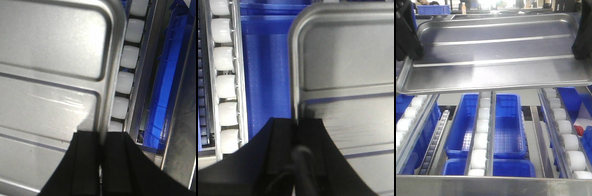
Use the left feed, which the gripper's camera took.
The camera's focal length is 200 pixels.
the silver tray at 37,81 depth ... 12.5 cm
the spot at pixel 104,23 depth ... 11.2 cm
the spot at pixel 181,63 depth ... 24.2 cm
the spot at pixel 9,65 depth ... 12.4 cm
the spot at pixel 175,117 depth ... 23.6 cm
the spot at pixel 21,35 depth ... 11.9 cm
true distance the spot at pixel 9,65 to the silver tray at 37,81 ... 1.9 cm
Euclidean distance the spot at pixel 181,63 to the spot at pixel 104,23 ... 16.1 cm
